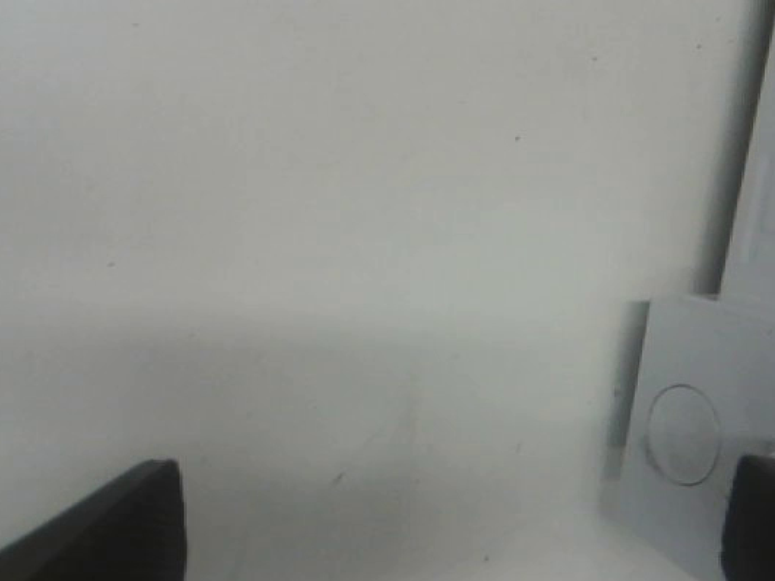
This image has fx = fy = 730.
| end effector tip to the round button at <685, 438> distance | 6.6 inches |
